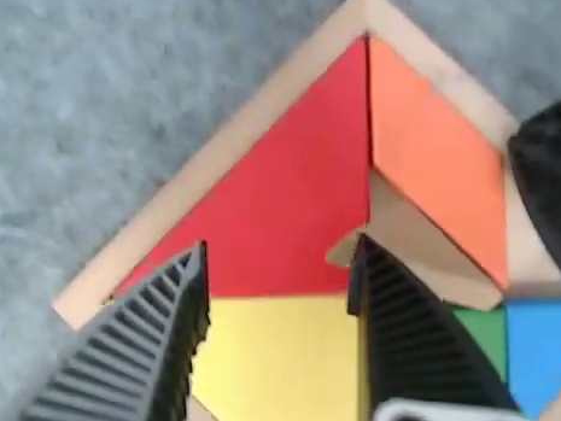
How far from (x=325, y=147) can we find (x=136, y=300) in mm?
69

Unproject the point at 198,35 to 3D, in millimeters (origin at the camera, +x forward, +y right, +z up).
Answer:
(157, -24, 51)

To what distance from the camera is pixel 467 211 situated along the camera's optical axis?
15.0cm

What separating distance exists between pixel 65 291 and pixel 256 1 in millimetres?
99

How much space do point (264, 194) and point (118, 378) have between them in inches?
2.82

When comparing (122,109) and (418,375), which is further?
(122,109)

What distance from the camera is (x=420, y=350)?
0.306 ft

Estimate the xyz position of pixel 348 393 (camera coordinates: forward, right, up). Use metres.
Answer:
(0.146, 0.018, -0.048)

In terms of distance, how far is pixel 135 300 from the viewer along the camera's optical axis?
104 millimetres

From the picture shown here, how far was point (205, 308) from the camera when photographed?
118 mm

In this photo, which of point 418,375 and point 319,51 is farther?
point 319,51

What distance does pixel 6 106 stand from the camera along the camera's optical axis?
158 millimetres

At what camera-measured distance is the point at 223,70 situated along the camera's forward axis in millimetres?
157

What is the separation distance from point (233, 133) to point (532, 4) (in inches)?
3.69

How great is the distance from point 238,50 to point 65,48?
51 mm

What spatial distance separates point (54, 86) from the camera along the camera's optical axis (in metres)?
0.157

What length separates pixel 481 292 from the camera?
0.492 feet

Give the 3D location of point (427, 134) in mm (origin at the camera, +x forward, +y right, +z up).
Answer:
(150, 40, 21)

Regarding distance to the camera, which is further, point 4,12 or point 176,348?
point 4,12

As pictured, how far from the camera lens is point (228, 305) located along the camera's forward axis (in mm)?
148

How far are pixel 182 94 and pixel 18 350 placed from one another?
8.7cm
